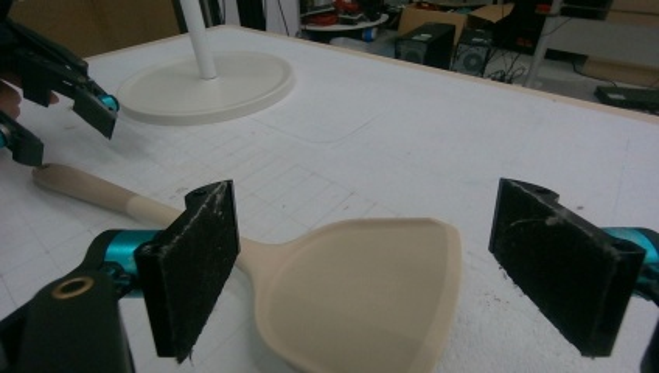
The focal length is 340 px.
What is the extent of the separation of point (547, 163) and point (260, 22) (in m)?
1.335

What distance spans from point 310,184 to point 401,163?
7.8 centimetres

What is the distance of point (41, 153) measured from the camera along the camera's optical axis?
222 millimetres

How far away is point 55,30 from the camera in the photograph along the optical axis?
1.354 m

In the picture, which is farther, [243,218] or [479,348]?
[243,218]

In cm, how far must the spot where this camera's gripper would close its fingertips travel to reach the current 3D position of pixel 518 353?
11.4

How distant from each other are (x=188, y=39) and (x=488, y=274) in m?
0.619

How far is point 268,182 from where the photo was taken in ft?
0.859

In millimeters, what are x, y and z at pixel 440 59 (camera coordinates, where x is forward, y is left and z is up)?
(1695, -561, 635)

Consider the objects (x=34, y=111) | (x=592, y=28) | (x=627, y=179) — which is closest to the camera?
(x=627, y=179)

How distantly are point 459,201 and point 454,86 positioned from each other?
0.215 metres

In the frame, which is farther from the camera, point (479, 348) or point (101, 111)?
point (101, 111)

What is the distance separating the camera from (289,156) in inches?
11.48

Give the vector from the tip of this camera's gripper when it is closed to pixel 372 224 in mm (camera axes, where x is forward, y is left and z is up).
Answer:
(85, -16, -16)

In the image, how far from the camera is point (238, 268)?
19.7cm

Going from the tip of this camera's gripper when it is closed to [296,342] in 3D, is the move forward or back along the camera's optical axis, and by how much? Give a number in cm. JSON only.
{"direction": "forward", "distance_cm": 3.7}

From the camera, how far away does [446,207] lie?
234mm

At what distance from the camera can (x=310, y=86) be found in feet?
1.357

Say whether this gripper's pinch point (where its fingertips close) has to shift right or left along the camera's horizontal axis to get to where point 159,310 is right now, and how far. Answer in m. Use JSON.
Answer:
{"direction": "left", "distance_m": 0.041}

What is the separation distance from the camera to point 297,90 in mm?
403

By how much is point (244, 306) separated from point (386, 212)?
11.0 centimetres

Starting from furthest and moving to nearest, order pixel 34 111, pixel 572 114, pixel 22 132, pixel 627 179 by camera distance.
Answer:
1. pixel 34 111
2. pixel 572 114
3. pixel 627 179
4. pixel 22 132

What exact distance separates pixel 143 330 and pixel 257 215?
0.094 m

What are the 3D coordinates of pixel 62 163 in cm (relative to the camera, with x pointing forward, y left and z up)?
(29.1, 23.1, 1.9)

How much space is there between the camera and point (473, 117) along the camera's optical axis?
1.110ft

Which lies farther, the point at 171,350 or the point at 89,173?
the point at 89,173

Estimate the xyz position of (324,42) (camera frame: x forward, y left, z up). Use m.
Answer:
(2.753, 0.042, 1.169)
